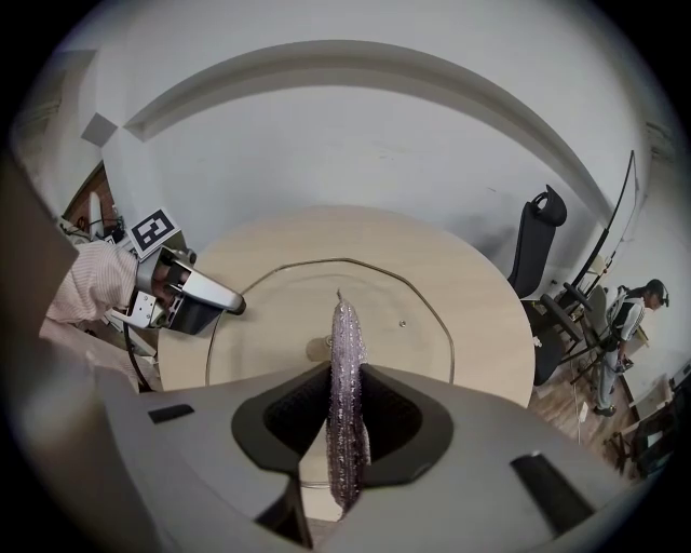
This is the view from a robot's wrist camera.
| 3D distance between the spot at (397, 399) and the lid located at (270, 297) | 30.0 cm |
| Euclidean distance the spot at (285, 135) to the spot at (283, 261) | 67.5 cm |
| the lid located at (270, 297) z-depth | 30.6 cm |
